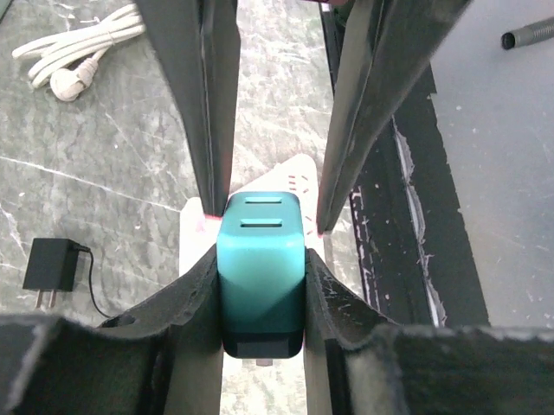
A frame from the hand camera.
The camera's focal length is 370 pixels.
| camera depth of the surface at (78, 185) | 40 cm |
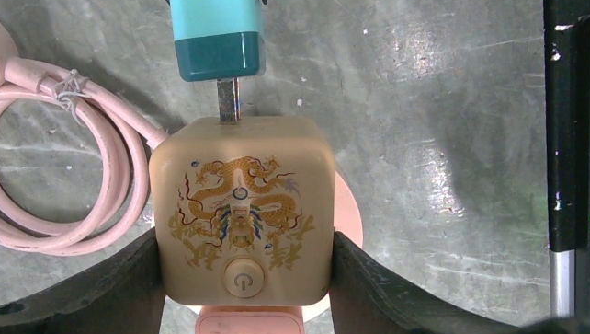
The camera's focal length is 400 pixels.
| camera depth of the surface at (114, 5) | 18 cm |
